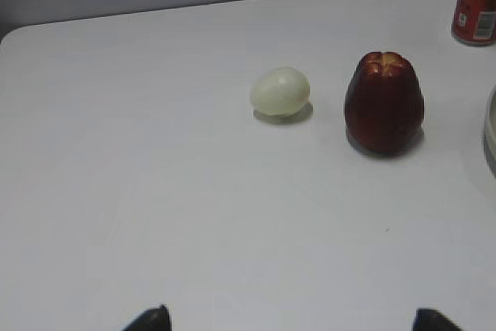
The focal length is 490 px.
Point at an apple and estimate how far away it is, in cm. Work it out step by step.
Position in the image: (383, 100)
Opposite edges: (384, 53), (384, 154)
Size in pixels = 154 - 53 = 101 px
True size: about 8.0 cm
Distance from the camera = focal length * true size / size in pixels = 490 * 8.0 / 101 = 38.8 cm
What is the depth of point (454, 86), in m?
0.467
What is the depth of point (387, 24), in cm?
55.6
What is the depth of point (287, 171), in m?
0.409
